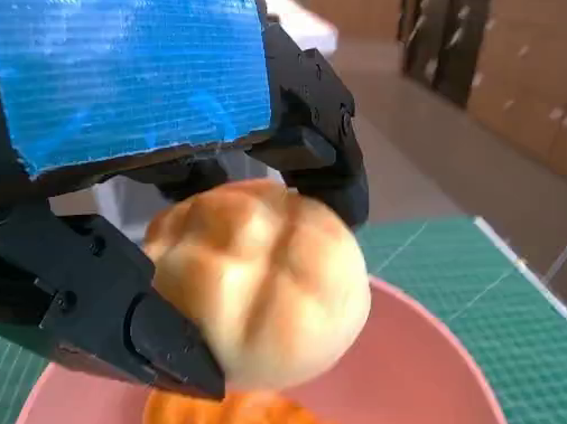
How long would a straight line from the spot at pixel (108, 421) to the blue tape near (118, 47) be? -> 20.1 centimetres or so.
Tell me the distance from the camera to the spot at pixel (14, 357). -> I'd say 30.9 centimetres.
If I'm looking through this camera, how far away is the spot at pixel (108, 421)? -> That's 20.6 centimetres.
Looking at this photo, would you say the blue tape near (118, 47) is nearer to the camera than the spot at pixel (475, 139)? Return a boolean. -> true
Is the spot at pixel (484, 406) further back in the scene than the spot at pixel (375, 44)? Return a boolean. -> false
